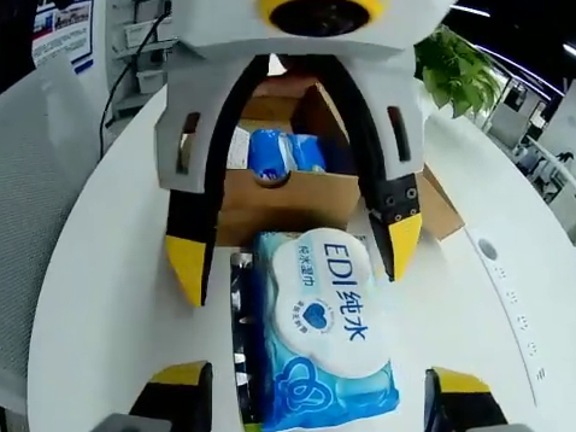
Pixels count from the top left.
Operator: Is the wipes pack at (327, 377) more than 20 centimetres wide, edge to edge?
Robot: No.
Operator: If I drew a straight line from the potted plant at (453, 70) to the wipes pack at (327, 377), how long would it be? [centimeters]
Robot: 64.9
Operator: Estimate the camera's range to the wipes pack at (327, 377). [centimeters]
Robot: 13.0
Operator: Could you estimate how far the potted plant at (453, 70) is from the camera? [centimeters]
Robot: 42.2
